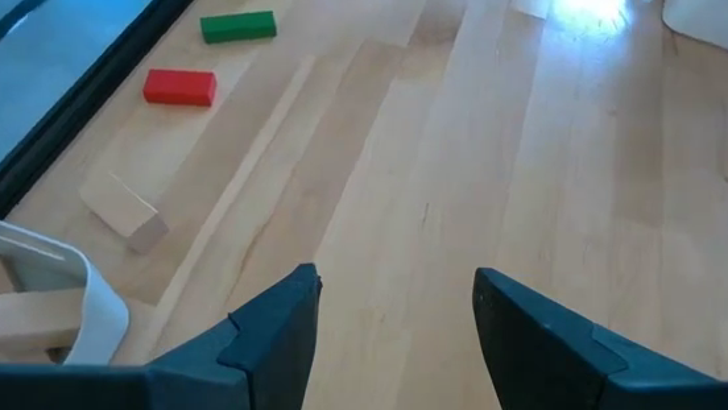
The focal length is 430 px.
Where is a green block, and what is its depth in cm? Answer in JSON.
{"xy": [247, 25], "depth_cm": 44.6}
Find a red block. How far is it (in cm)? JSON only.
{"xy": [174, 87], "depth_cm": 39.7}
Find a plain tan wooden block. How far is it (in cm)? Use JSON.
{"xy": [121, 208], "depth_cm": 31.9}
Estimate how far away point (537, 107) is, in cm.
44.5
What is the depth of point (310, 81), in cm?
43.5
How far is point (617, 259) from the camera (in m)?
0.368
